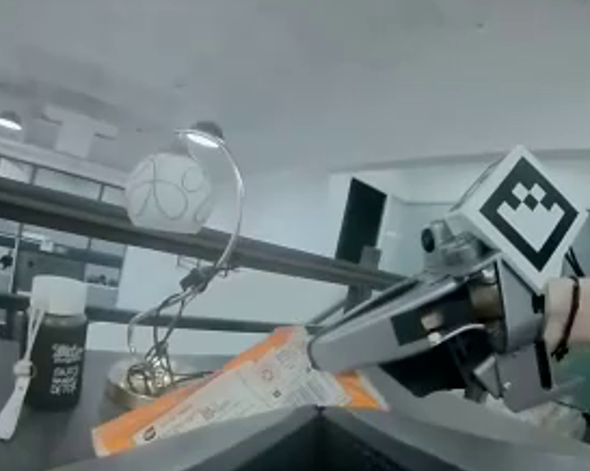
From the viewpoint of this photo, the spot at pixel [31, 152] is 5031 millimetres away.
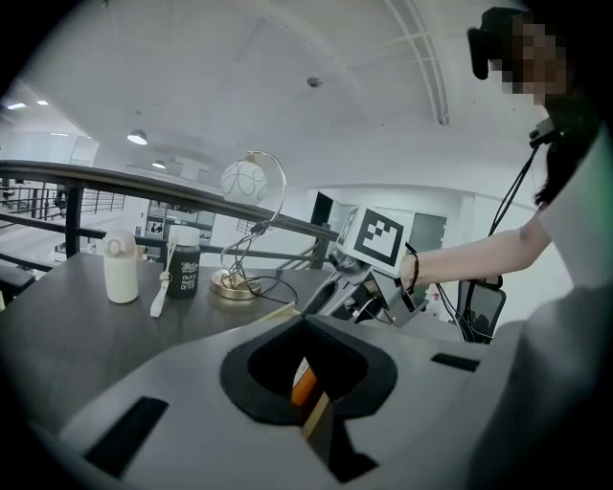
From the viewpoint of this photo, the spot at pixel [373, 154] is 2488 millimetres away.
